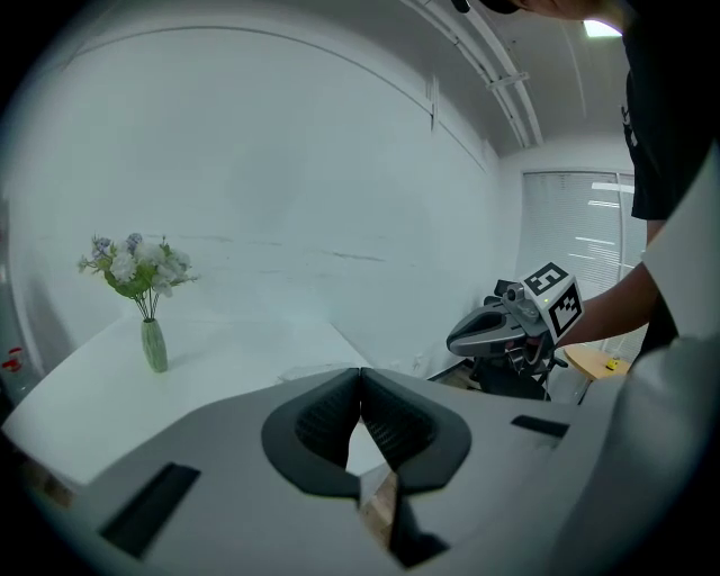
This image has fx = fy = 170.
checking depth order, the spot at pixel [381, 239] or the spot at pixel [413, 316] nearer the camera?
The spot at pixel [381, 239]
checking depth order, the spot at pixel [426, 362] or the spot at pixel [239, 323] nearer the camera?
The spot at pixel [239, 323]
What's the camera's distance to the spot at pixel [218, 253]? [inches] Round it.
21in
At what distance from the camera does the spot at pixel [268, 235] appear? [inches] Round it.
24in
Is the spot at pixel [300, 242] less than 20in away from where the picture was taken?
No
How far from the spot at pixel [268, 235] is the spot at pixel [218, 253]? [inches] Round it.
8in
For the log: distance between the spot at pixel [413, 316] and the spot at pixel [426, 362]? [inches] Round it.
25in
